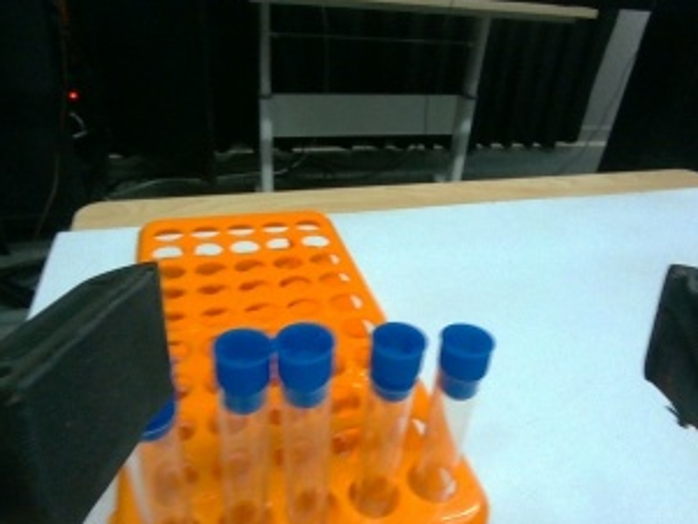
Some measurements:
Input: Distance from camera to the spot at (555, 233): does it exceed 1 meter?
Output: No
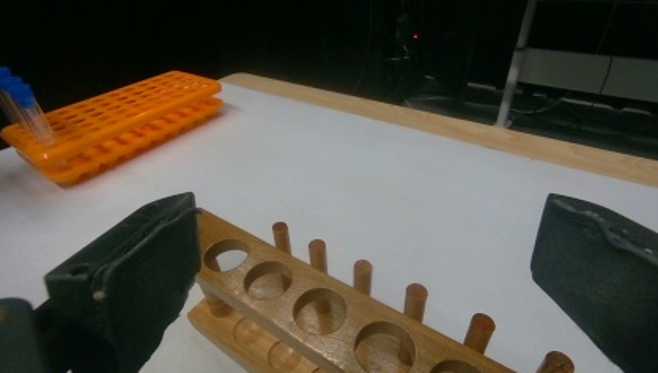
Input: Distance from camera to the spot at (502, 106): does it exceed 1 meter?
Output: Yes
